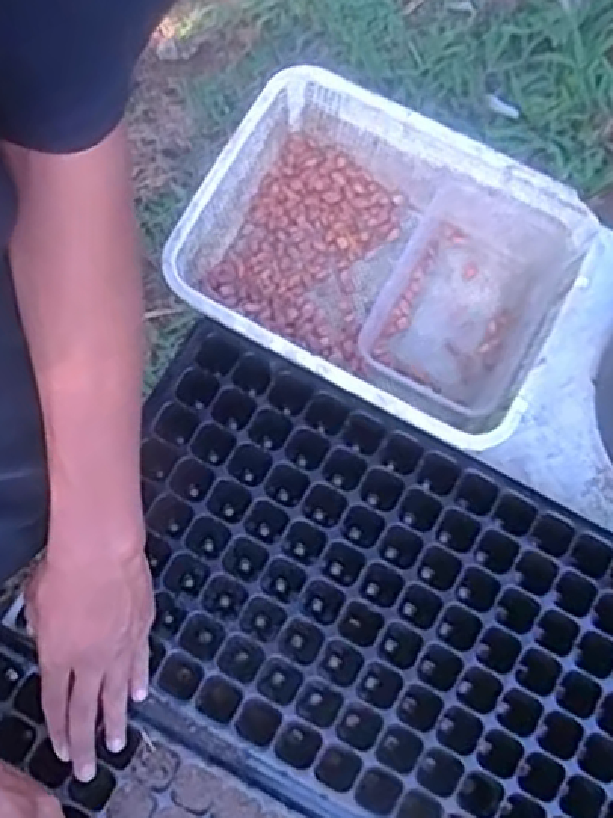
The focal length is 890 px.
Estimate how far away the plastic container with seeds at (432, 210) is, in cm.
68.6
